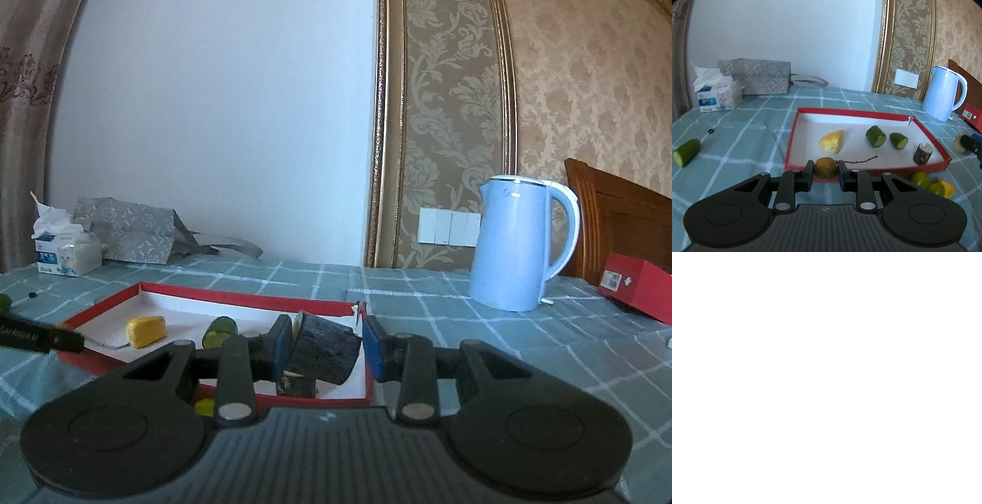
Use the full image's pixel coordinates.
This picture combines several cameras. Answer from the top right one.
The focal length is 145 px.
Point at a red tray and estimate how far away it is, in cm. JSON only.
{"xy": [867, 113], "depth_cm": 35.0}
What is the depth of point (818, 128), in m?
0.32
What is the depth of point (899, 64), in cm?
66.5
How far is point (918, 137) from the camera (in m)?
0.32
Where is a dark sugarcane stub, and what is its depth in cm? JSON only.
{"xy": [922, 153], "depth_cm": 22.5}
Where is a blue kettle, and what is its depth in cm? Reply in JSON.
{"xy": [943, 93], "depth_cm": 45.1}
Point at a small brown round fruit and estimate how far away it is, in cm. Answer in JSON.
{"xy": [826, 168], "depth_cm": 12.8}
